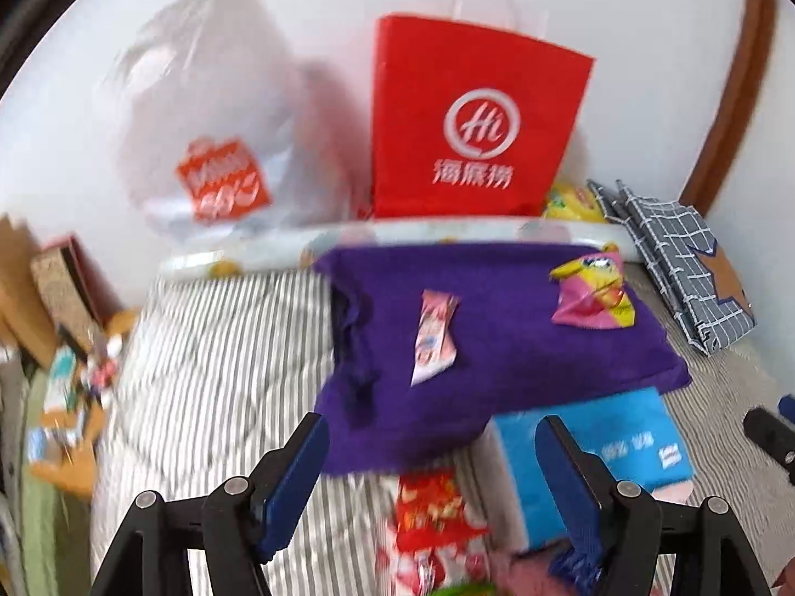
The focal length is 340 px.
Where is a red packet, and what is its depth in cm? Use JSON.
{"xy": [430, 506], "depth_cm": 18.2}
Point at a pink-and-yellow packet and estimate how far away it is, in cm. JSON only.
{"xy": [590, 291], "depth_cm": 31.5}
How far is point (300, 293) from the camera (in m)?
0.329
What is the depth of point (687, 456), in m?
0.193
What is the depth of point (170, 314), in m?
0.284
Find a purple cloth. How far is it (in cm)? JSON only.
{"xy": [496, 341], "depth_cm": 31.5}
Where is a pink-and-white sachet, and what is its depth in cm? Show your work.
Pixel: (434, 336)
Edge pixels: (416, 337), (452, 341)
Span in the image = √((452 - 416)² + (341 - 337)²) = 36 px
Actual span ≈ 3.0 cm
Distance from the camera = focal length · actual span / span in the image = 340 · 3.0 / 36 = 28.3 cm
